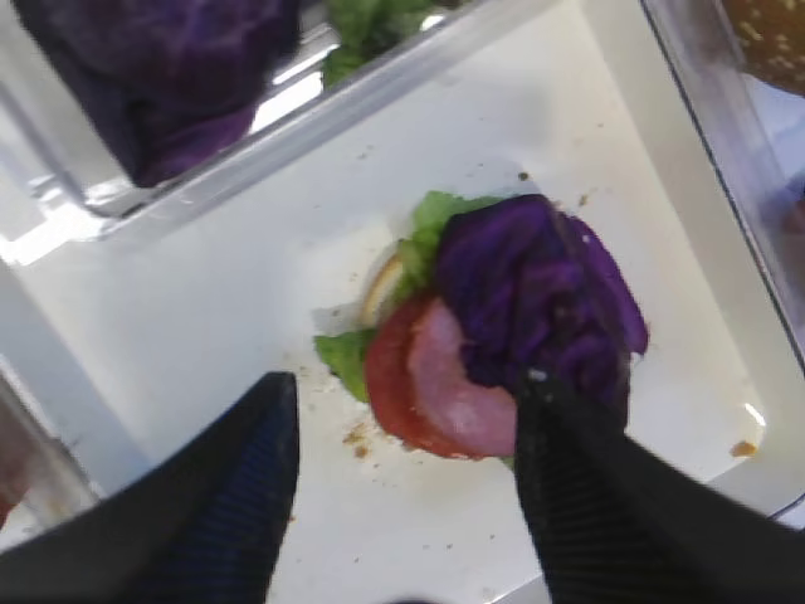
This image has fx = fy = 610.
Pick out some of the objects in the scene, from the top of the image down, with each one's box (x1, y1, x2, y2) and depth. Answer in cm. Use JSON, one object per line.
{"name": "white food tray", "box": [20, 0, 805, 604], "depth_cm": 23.2}
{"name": "purple cabbage leaf", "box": [14, 0, 298, 186], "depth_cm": 19.9}
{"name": "green lettuce leaf", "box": [392, 191, 501, 305], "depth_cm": 21.4}
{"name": "purple cabbage leaf", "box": [434, 195, 649, 427], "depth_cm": 19.7}
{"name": "red tomato slice", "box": [365, 294, 475, 458], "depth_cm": 21.0}
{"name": "pink ham slice", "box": [408, 298, 516, 457], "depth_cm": 20.2}
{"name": "green lettuce leaf", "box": [314, 330, 375, 403], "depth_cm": 22.0}
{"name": "clear plastic container", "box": [0, 374, 97, 551], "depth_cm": 24.1}

